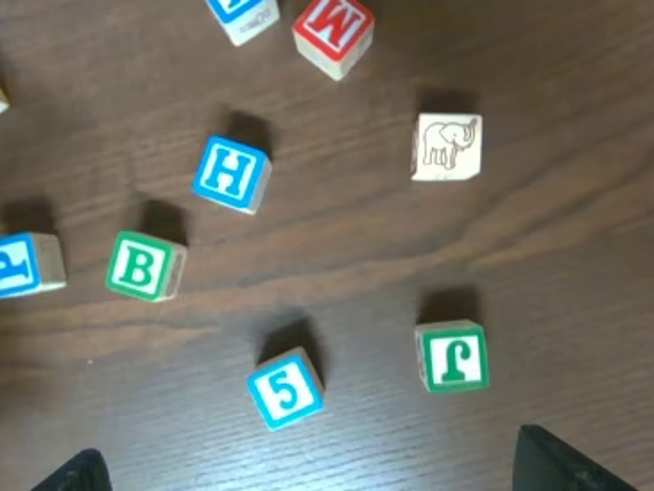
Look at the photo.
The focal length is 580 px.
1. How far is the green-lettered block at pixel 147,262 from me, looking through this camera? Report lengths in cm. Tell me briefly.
29.5 cm from the camera.
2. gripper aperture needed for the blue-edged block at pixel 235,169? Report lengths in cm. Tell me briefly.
roughly 3.4 cm
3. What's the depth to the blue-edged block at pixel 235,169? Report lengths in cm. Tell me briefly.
About 29.1 cm from the camera.
